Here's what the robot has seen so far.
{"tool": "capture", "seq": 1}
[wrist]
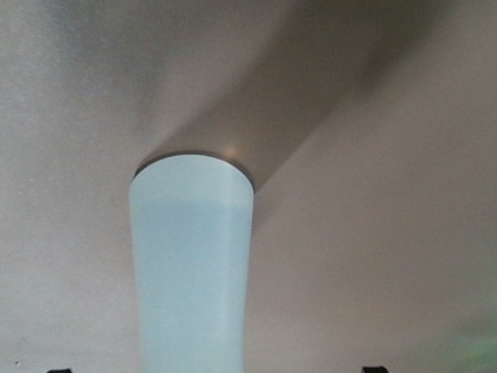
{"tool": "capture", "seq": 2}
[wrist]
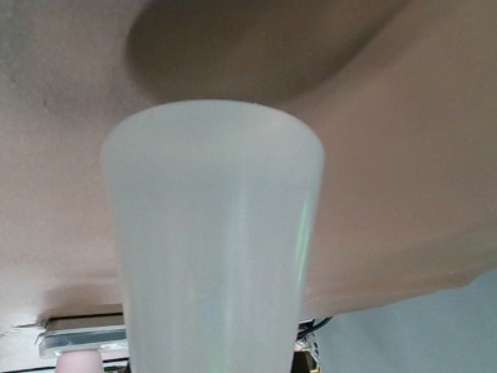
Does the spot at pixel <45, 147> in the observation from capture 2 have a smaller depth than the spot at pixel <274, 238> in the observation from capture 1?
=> yes
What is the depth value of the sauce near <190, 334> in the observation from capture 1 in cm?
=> 21.5cm
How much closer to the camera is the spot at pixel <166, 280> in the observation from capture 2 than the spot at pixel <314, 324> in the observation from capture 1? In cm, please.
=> 36.0cm
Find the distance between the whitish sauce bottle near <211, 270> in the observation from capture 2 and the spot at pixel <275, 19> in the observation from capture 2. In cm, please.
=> 7.1cm
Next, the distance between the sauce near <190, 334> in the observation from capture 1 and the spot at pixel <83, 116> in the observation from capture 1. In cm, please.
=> 11.3cm
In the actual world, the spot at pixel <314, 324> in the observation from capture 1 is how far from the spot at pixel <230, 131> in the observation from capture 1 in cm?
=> 29.9cm
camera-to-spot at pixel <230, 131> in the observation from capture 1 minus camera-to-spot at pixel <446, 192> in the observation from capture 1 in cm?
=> -5.7cm
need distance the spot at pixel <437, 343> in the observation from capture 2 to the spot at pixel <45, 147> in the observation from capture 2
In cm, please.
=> 164.4cm
